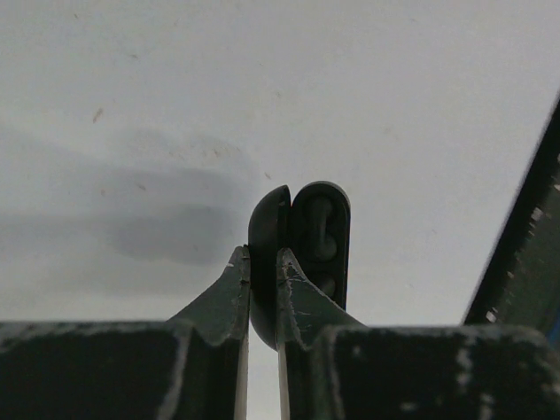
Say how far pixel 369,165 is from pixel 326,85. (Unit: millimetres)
Around 49 millimetres, point to point.
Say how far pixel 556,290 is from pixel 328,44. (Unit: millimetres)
Around 233 millimetres, point to point.
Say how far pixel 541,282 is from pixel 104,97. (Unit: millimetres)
Around 293 millimetres, point to point.
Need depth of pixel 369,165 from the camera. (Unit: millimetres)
It's 209 millimetres away.
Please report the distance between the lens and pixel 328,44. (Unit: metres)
It's 0.184 metres away.
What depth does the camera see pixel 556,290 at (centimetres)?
It's roughly 26.8 centimetres from the lens.
